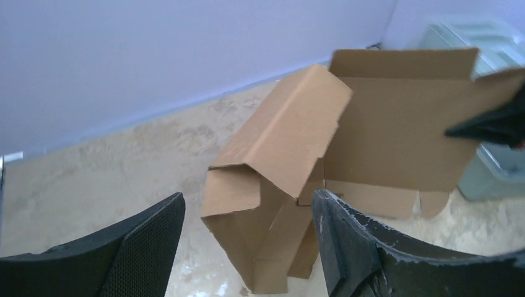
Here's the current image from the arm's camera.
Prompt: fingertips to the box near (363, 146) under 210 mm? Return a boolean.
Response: false

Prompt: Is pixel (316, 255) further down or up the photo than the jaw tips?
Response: down

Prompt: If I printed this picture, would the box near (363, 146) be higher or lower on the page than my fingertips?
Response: higher

